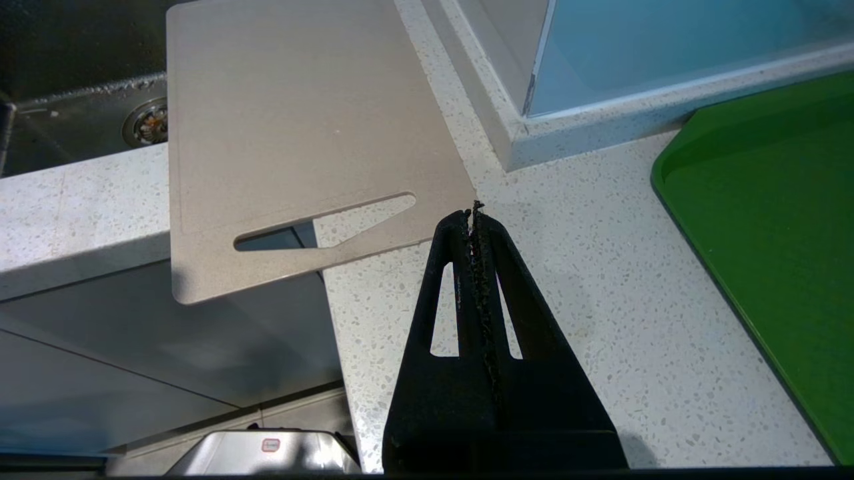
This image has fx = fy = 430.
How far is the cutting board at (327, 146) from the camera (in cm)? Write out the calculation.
Real size ≈ 25.3 cm
Opposite edges: (169, 153), (452, 141)
Size in the image = √((452 − 169)² + (153 − 141)²) = 283 px
Distance = focal length × real size / size in the image = 430 × 25.3 / 283 = 38.4 cm
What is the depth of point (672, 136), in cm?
37.9
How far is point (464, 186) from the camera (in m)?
0.353
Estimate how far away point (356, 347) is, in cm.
30.0
